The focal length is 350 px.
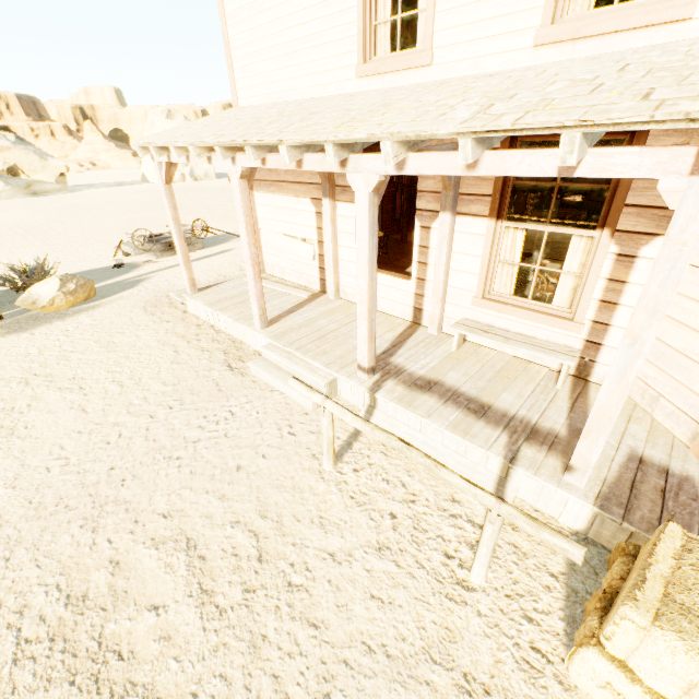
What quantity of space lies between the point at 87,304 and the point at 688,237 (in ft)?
35.1

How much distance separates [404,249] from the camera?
10.7 metres

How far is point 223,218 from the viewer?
18.5m

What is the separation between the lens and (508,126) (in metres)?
2.26

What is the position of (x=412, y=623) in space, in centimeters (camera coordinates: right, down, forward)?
(49, 214, 274)

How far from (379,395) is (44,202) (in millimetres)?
33951

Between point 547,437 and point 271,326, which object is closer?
point 547,437

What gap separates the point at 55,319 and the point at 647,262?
1068 centimetres

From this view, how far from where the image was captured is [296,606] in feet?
9.36

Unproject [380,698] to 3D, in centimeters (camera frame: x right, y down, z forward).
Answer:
(21, 237, 237)

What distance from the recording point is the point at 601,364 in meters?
4.51

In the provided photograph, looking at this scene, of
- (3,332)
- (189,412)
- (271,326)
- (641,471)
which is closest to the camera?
(641,471)

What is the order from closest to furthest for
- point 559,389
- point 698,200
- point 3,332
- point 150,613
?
point 698,200
point 150,613
point 559,389
point 3,332

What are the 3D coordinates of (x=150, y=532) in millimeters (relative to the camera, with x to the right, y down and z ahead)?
(-1960, 1799, 3438)

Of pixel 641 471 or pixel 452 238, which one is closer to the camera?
pixel 641 471

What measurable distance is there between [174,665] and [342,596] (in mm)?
1294

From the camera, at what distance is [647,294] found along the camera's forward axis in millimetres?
2361

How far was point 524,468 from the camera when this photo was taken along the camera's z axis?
3.47 meters

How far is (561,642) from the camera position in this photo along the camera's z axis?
2609 millimetres

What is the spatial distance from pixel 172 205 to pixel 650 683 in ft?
28.2

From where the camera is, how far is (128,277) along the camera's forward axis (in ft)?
33.8

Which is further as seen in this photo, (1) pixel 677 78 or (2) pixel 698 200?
(1) pixel 677 78

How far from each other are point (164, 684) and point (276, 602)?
2.84 feet
